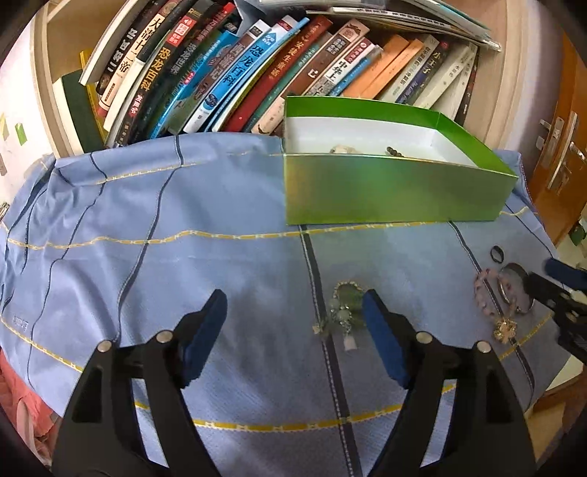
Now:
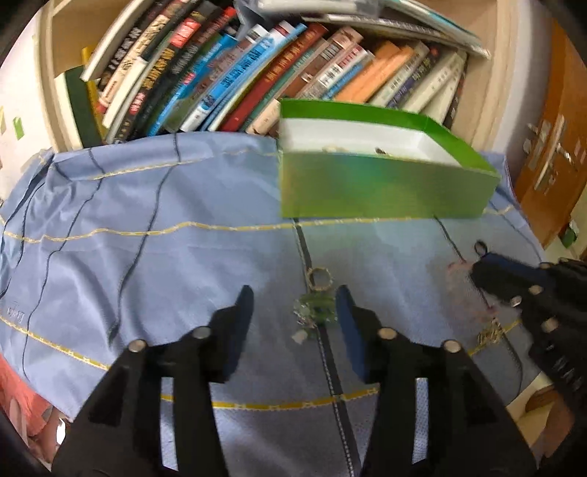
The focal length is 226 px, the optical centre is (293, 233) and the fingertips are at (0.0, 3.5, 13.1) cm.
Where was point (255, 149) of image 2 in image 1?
[260, 150]
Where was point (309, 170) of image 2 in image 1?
[316, 172]
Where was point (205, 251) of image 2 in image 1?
[207, 262]
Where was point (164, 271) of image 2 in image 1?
[165, 283]
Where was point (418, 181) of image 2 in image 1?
[432, 183]
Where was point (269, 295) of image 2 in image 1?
[274, 309]
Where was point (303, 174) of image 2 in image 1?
[309, 176]
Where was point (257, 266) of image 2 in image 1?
[262, 278]
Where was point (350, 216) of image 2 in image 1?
[361, 221]
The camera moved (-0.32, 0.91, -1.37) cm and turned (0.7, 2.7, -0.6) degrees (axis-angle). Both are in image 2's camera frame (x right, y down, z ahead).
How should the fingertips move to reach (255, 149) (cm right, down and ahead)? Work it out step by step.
Same point in image 1: (260, 150)
Lens distortion: small
With the camera's turn undone = (260, 150) rotated by (-0.7, -2.7, 0.6) degrees = (250, 152)
Parallax in x = 250 - 255 = -5 px, too small to triangulate
Depth by eye ~ 32.6 cm
Right of the camera ~ -5.9 cm
Down from the camera ~ -12.8 cm
Offset = (right, down, depth) - fingertips = (-5.9, -12.8, 32.6) - (0.0, 3.5, 13.1) = (-5.9, -16.3, 19.5) cm
Between the fingers? no
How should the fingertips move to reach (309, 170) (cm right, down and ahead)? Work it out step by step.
Same point in image 1: (316, 172)
Lens distortion: small
With the camera's turn undone = (316, 172) rotated by (-0.7, -2.7, 0.6) degrees = (306, 175)
Parallax in y = 175 - 170 = 5 px, too small to triangulate
Depth by eye ~ 18.4 cm
Right of the camera = (x - centre x) * depth / focal length = (309 - 293) * 18.4 / 226 = 1.3 cm
Down from the camera = (y - centre y) * depth / focal length = (170 - 233) * 18.4 / 226 = -5.1 cm
Offset = (right, down, depth) - fingertips = (1.3, -5.1, 18.4) - (0.0, 3.5, 13.1) = (1.3, -8.6, 5.3) cm
Between the fingers? no
